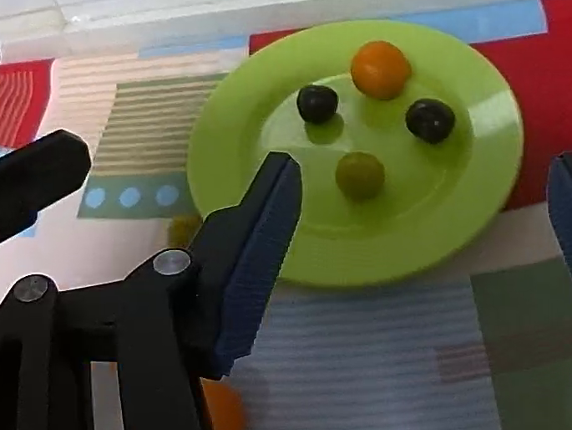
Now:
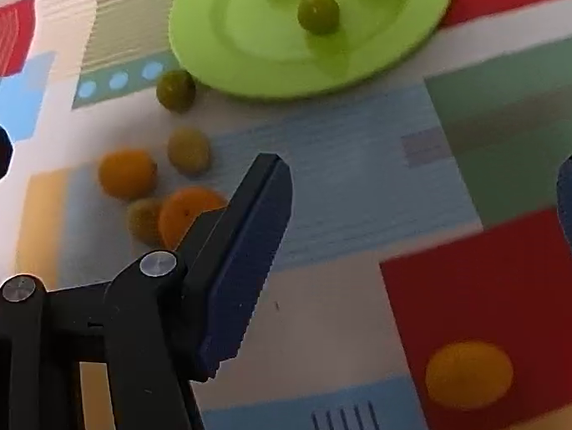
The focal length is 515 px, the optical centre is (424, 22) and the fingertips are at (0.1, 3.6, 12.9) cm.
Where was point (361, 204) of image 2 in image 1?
[382, 417]
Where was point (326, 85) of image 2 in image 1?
[360, 281]
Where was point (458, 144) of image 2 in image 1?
[497, 362]
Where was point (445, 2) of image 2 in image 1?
[509, 185]
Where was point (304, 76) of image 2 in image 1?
[335, 258]
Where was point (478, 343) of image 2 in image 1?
out of view
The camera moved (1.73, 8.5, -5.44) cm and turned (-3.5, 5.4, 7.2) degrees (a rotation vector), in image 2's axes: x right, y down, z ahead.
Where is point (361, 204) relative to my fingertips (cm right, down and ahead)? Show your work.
Same point in image 1: (382, 417)
Lens distortion: too large to triangulate
Depth ≈ 26.0 cm
Right of the camera ≈ -3.3 cm
Down from the camera ≈ 9.6 cm
Offset = (right, down, depth) - fingertips = (-3.3, 9.6, 26.0) - (0.1, 3.6, 12.9) = (-3.4, 6.0, 13.1) cm
Between the fingers? no
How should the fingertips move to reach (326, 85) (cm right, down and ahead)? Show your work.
Same point in image 1: (360, 281)
Lens distortion: too large to triangulate
Depth ≈ 30.1 cm
Right of the camera = (x - centre x) × depth / focal length = (326 - 424) × 30.1 / 515 = -5.7 cm
Down from the camera = (y - centre y) × depth / focal length = (85 - 22) × 30.1 / 515 = 3.7 cm
Offset = (right, down, depth) - fingertips = (-5.7, 3.7, 30.1) - (0.1, 3.6, 12.9) = (-5.8, 0.1, 17.2) cm
Between the fingers? no
